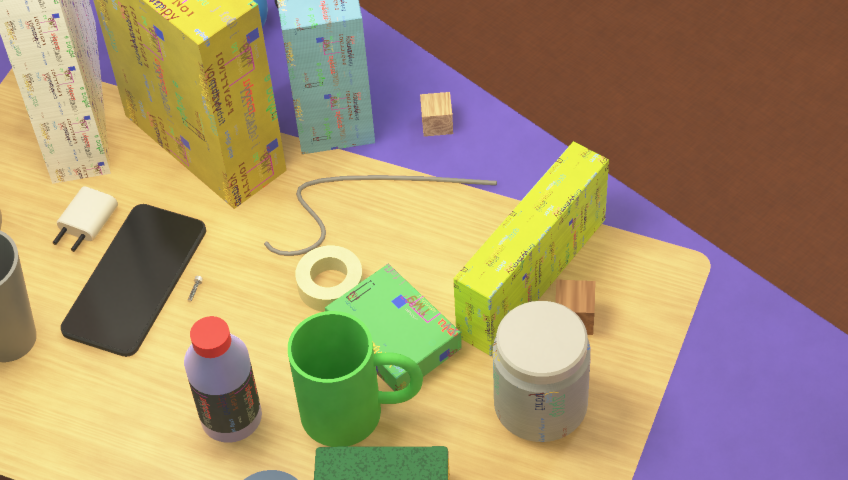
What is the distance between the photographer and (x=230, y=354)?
4.314 feet

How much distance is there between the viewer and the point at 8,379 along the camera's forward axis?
1.433m

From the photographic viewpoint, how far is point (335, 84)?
1499mm

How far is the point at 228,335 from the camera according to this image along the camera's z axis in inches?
51.30

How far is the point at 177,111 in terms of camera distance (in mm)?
1490

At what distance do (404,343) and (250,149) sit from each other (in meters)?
0.231

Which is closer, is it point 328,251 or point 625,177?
point 328,251

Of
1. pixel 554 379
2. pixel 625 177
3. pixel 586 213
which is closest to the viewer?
pixel 554 379

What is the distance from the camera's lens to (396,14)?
8.559ft

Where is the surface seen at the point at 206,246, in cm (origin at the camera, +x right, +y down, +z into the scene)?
(-19.1, 0.6, 150.8)

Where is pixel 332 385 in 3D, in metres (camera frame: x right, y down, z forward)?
(-0.070, 0.111, 1.306)

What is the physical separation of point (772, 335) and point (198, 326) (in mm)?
477

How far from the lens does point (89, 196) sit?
1527 millimetres

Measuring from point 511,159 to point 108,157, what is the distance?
367 mm

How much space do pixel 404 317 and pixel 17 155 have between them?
16.45 inches

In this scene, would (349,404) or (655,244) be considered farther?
(655,244)

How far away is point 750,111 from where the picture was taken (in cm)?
246.0
